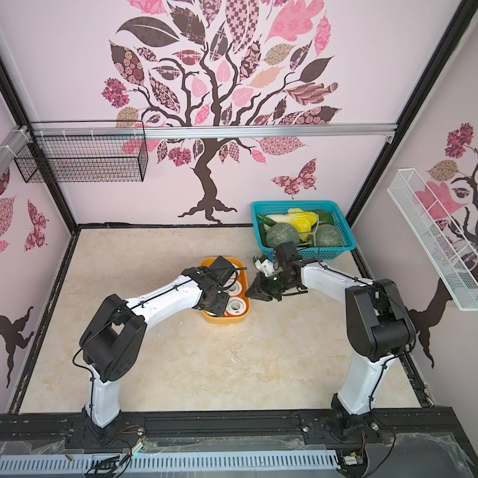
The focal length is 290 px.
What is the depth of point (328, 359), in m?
0.877
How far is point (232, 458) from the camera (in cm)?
71.9
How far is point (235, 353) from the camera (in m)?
0.891
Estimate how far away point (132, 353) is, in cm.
50.9
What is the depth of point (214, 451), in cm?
72.9
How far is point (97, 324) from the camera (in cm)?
51.4
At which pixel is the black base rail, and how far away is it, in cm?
(396, 444), 72.8 cm
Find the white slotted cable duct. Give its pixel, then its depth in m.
(259, 461), 0.716 m
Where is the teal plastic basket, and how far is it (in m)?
(260, 207), 1.183 m
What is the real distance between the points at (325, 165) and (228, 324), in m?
0.683
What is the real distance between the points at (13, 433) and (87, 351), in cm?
48.8
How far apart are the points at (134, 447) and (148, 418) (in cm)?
8.0
